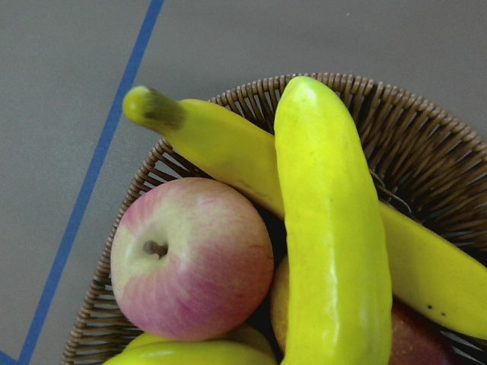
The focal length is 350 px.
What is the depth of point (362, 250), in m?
0.132
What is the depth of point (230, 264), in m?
0.157
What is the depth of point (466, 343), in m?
0.187
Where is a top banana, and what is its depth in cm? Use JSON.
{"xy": [334, 228], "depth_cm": 13.5}
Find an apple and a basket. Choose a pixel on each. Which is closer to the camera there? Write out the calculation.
Apple: pixel (190, 255), depth ≈ 15.6 cm
Basket: pixel (426, 114), depth ≈ 17.6 cm
Comparison: 15.6 < 17.6
Closer to the camera: apple
